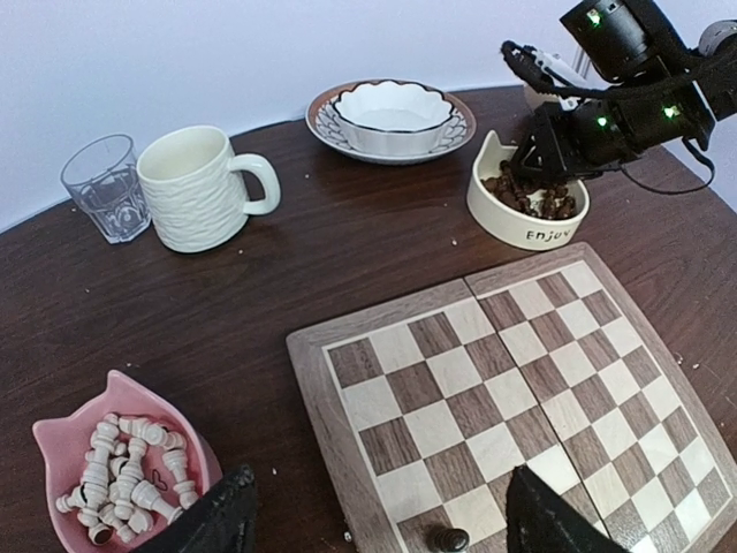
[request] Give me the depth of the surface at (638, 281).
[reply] about 13.5 inches
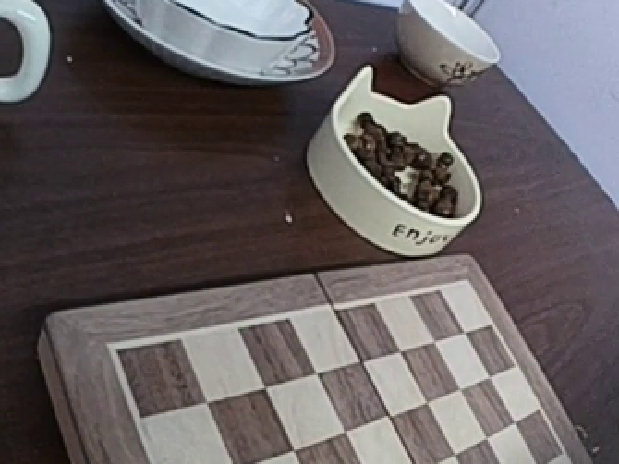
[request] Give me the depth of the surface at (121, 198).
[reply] about 12.8 inches
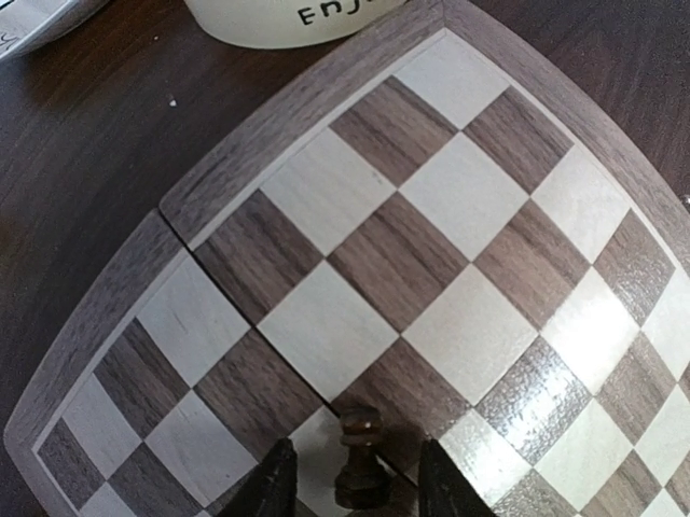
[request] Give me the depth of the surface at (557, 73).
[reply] about 4.3 inches
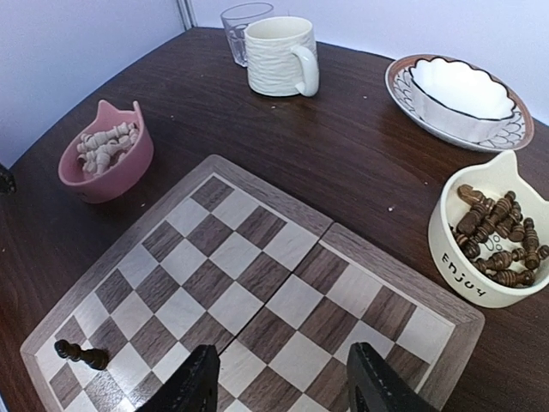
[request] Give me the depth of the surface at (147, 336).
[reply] about 7.3 inches
